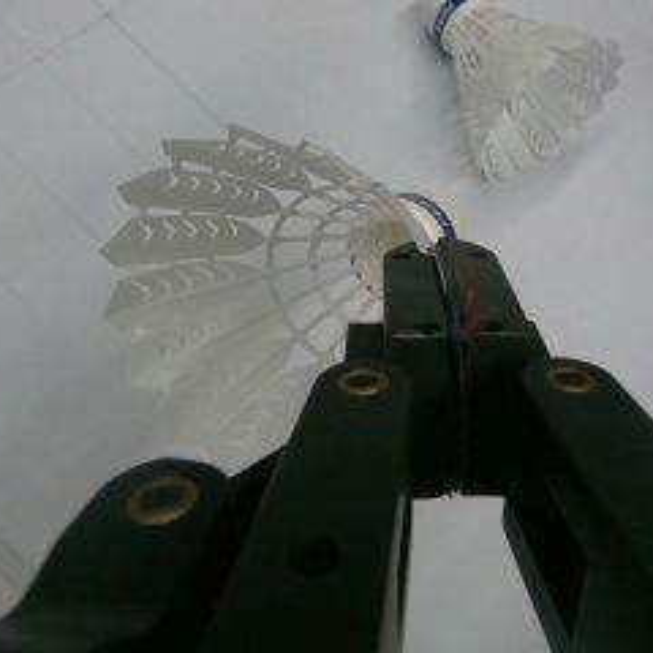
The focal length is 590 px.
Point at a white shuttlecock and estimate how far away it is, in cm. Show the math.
Position in the image: (531, 66)
Edge pixels: (462, 90), (602, 38)
Span in pixels = sqrt((602 - 462)**2 + (90 - 38)**2) = 149 px
Actual span ~ 5.2 cm
Distance from the camera = focal length * actual span / span in pixels = 590 * 5.2 / 149 = 20.6 cm
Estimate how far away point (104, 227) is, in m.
0.199
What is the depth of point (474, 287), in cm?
10.5
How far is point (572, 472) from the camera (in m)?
0.064
